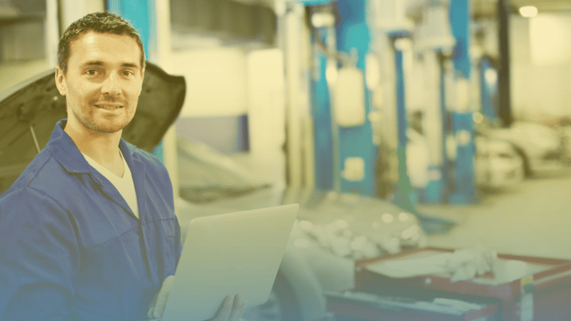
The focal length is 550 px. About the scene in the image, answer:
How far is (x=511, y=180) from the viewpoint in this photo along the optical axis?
991 centimetres

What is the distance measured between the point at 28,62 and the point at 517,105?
12.5 metres

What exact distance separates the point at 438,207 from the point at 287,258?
4.76 metres

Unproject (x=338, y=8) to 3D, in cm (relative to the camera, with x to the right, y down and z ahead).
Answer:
(47, -135, 491)

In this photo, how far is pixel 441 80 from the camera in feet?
25.8

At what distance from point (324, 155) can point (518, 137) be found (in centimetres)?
672

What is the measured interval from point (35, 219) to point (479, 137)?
9.91 meters

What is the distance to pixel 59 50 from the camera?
4.31 ft

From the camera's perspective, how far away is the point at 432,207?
22.1 feet

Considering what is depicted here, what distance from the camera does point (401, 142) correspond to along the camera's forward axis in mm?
7267

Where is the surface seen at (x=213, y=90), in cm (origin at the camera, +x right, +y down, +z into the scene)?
(-50, -48, 380)

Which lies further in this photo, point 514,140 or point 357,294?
point 514,140

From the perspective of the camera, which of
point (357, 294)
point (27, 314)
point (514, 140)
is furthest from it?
point (514, 140)

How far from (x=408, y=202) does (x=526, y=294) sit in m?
3.86

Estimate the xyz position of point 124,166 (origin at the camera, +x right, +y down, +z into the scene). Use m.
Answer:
(-0.41, 0.02, 1.42)

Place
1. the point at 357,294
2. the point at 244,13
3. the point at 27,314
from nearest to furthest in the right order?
the point at 27,314 < the point at 357,294 < the point at 244,13

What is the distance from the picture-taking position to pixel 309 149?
5040 mm

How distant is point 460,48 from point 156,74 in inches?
240

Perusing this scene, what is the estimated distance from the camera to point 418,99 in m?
12.4

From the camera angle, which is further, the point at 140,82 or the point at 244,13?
the point at 244,13

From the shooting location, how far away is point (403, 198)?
5351 mm

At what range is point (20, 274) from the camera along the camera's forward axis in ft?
3.67

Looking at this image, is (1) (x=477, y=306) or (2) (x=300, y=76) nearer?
(1) (x=477, y=306)
